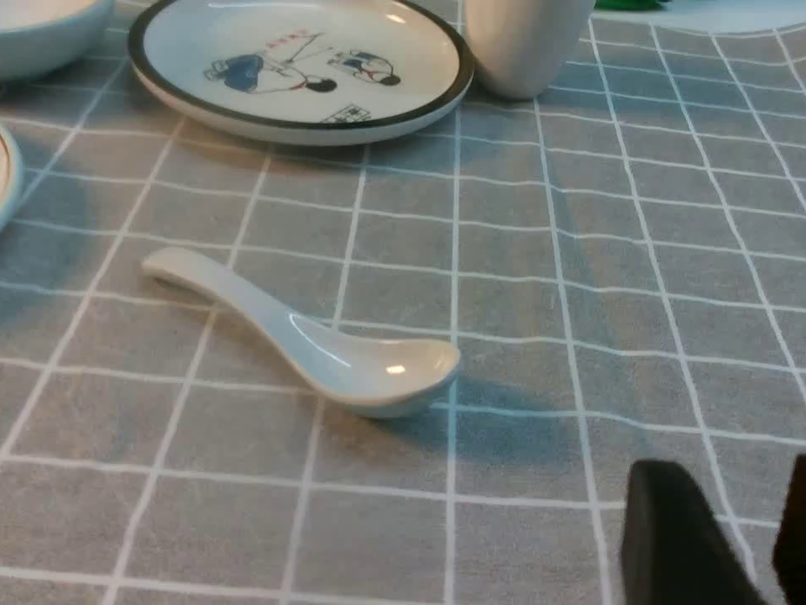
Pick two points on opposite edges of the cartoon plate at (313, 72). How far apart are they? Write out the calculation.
True size ≈ 18.0 cm
Opposite edges: (136, 72), (473, 72)
Size in pixels = 473 − 136 = 337 px
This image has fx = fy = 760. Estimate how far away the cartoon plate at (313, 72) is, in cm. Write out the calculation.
Depth = focal length × true size ÷ size in pixels = 760 × 18.0 ÷ 337 = 40.6 cm
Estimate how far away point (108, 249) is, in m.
0.33
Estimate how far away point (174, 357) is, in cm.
28.7
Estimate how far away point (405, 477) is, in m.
0.26
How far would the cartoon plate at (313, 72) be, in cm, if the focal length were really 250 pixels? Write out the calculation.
Depth = focal length × true size ÷ size in pixels = 250 × 18.0 ÷ 337 = 13.4 cm
